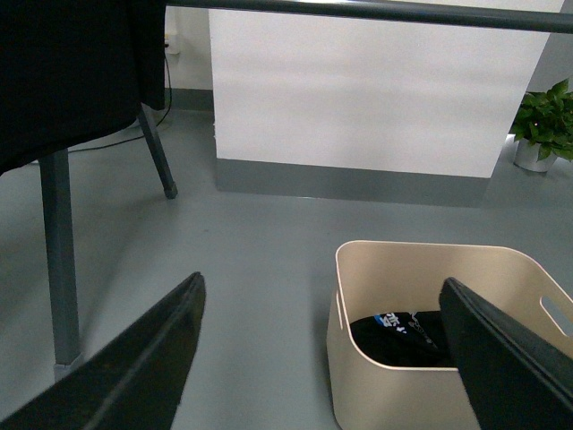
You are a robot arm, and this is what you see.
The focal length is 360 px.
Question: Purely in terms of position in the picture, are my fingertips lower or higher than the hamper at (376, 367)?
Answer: higher

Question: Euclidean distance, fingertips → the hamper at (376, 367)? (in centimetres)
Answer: 41.7 cm

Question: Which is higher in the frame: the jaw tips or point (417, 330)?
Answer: the jaw tips

